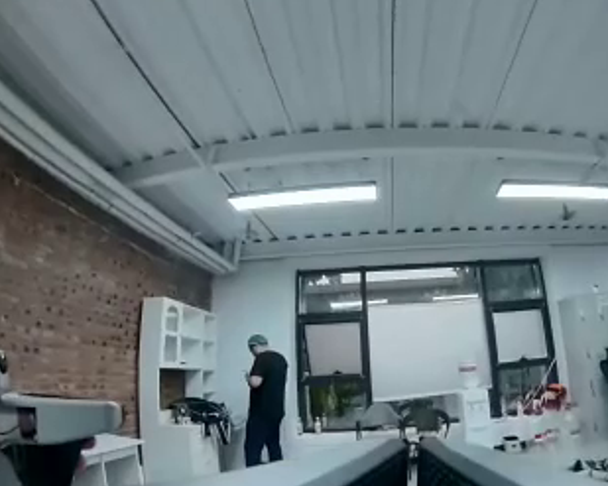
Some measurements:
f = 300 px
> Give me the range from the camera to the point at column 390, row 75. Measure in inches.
That's 65.9 in.
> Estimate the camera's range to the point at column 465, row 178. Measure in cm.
246.0 cm.
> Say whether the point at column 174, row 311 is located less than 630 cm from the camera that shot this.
Yes.
